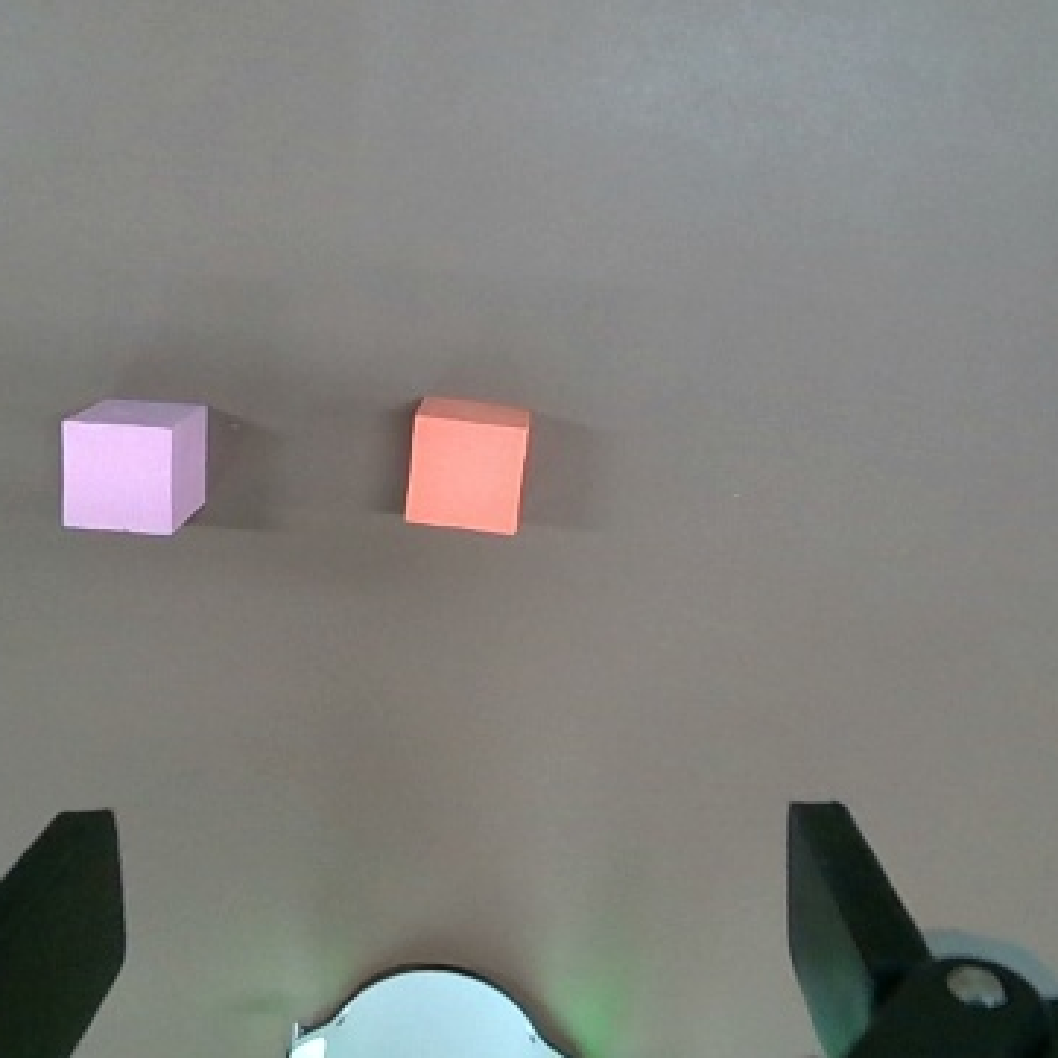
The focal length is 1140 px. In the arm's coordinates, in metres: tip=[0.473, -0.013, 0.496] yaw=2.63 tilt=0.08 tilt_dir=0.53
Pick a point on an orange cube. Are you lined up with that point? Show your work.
Orange cube: pixel (469, 466)
Where the gripper would land: (535, 359)
Error right in the picture ≈ -0.035 m
Error up in the picture ≈ -0.048 m
Picture right, in the arm's axes = (cos(yaw), sin(yaw)) = (cos(2.63), sin(2.63)) = (-0.872, 0.490)
Picture up, in the arm's axes = (-sin(yaw), cos(yaw)) = (-0.490, -0.872)
Move = error right × picture right + error up × picture up = -0.035 × (-0.872, 0.490) + (-0.048) × (-0.490, -0.872) = (0.054, 0.025) m
Goal = tip + move = (0.473, -0.013) + (0.054, 0.025) = (0.527, 0.012) m
Length of the move = √(0.054² + 0.025²) = 0.060 m
Lined up (within 0.02 m)? 0.060 ≥ 0.02, so no
